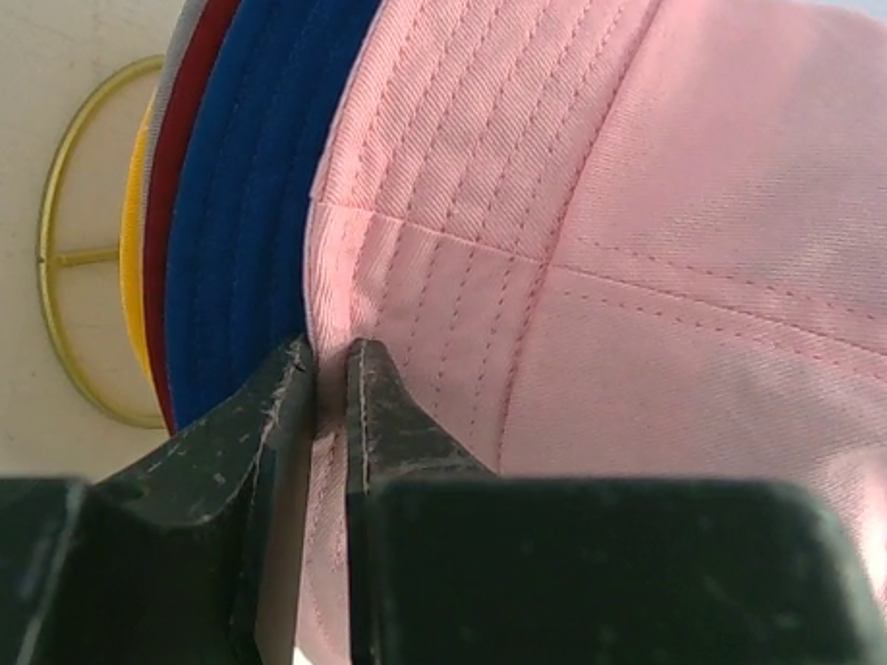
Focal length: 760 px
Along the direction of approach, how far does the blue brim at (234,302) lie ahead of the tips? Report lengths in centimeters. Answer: 0.8 cm ahead.
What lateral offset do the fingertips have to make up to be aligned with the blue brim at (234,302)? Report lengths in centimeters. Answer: 1.9 cm left to line up with the blue brim at (234,302).
